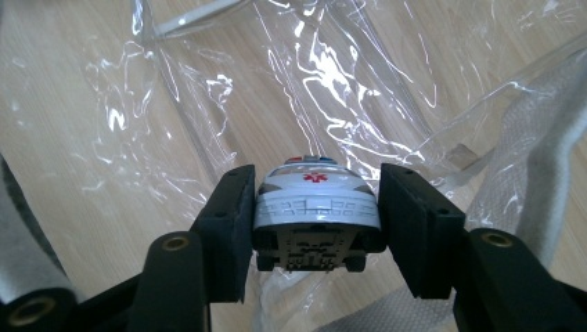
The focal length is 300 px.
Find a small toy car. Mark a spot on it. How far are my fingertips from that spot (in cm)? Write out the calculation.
Where the fingertips would meet: at (316, 183), depth ≈ 11.2 cm
Small toy car: at (316, 226), depth ≈ 8.7 cm
Ahead = object depth - fingertip depth = 8.7 - 11.2 = -2.5 cm
Right of the fingertips ≈ -0.2 cm
Down from the fingertips ≈ 1.1 cm
Total distance = sqrt(ahead^2 + right^2 + down^2) = sqrt((-2.5)^2 + (-0.2)^2 + 1.1^2) = 2.7 cm
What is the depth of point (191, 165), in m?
0.255
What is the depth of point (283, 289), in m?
0.249
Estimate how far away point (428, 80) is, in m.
0.285
